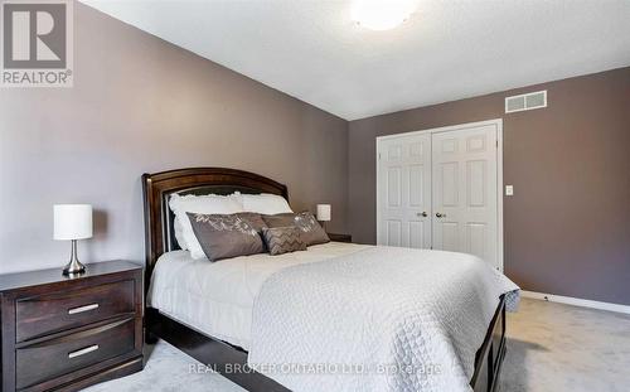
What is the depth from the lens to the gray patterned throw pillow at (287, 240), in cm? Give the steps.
Edges: (263, 239), (304, 240)
Actual size parallel to the image plane ≈ 31.7 cm
Apparent size = √((304 - 263)² + (240 - 239)²) = 41 px
Focal length ≈ 310 px
Depth = focal length · actual size / apparent size = 310 · 31.7 / 41 = 239.7 cm
